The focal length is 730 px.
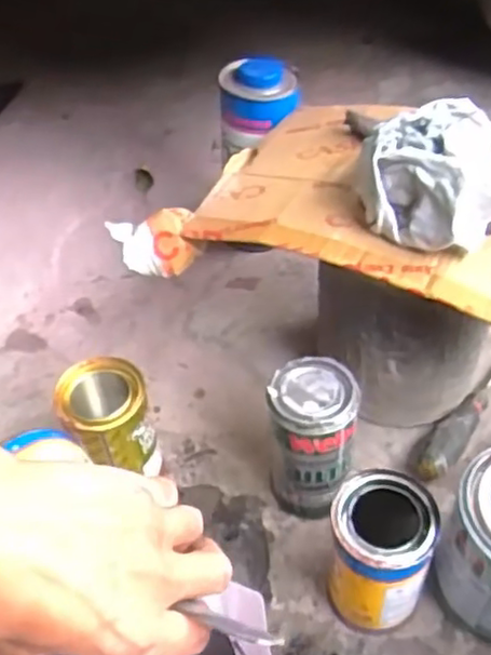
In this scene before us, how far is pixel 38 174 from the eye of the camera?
1.01 m

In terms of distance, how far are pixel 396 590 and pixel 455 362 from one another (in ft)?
0.71

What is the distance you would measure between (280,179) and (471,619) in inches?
15.35

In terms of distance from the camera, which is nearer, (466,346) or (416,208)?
(416,208)

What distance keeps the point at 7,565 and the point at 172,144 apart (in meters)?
0.81

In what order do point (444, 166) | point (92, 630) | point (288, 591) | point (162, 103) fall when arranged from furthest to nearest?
point (162, 103) → point (288, 591) → point (444, 166) → point (92, 630)

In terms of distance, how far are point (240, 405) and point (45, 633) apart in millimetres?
425

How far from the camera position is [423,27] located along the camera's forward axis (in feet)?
3.65

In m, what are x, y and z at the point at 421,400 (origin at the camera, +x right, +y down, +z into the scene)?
(0.165, 0.068, 0.678)

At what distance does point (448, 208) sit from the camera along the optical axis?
51.5 cm

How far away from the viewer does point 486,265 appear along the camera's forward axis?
21.25 inches

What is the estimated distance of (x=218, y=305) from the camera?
82.0 centimetres

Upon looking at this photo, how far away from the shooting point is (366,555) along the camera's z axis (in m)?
0.49

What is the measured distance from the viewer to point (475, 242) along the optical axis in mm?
537

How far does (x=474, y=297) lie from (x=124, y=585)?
33.0 centimetres

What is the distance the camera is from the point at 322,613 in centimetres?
59.2

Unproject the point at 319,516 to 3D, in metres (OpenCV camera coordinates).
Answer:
(0.066, 0.166, 0.642)

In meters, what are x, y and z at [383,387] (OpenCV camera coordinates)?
(0.128, 0.055, 0.667)

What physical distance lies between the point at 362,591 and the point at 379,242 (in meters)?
0.26

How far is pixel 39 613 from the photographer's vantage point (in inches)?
11.57

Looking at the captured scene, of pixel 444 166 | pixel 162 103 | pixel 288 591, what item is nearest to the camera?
pixel 444 166

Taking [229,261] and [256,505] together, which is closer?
[256,505]

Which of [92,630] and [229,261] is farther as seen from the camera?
[229,261]
